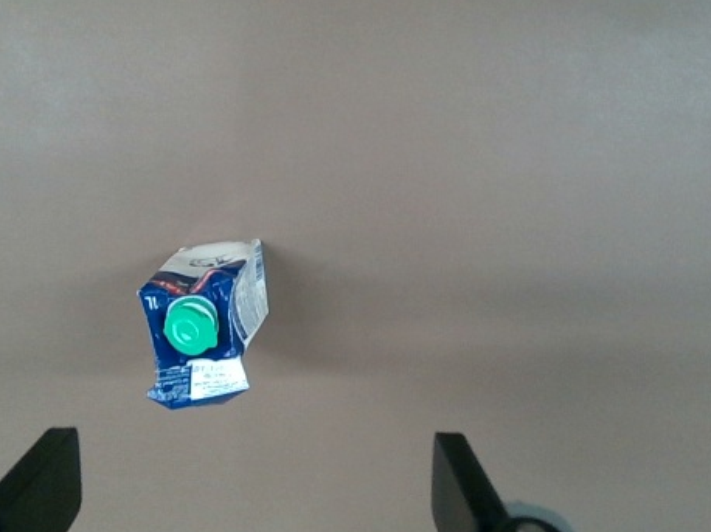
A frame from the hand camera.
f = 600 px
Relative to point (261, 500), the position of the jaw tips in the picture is higher.
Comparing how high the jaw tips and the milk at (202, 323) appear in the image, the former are lower.
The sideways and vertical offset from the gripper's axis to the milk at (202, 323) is 4.8 centimeters left and 2.1 centimeters down.
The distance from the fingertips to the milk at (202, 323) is 20.8 centimeters.
